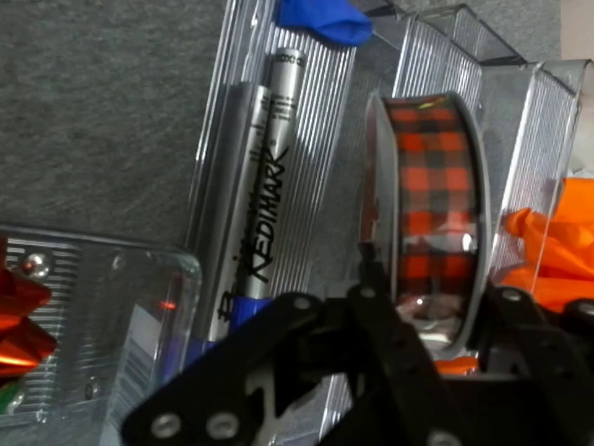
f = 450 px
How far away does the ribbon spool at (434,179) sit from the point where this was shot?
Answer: 5.3 in.
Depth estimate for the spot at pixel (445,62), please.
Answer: 12.4 in.
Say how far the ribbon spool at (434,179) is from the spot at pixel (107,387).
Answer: 6.3 in.
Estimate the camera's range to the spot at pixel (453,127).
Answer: 5.5 in.
